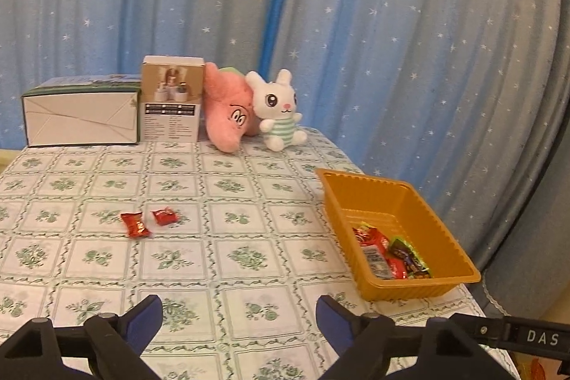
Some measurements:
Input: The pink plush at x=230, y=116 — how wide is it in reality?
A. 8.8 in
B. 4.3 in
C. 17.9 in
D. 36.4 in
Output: B
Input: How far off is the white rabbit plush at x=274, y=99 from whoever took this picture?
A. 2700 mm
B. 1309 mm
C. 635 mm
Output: C
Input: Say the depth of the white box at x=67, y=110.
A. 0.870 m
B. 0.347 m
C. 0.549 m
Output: C
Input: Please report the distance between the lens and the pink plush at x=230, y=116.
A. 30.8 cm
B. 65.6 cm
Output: B
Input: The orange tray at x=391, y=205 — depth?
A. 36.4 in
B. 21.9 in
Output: B
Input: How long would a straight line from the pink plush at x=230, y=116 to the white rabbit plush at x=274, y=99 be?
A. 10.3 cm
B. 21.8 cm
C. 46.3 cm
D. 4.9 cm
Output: A
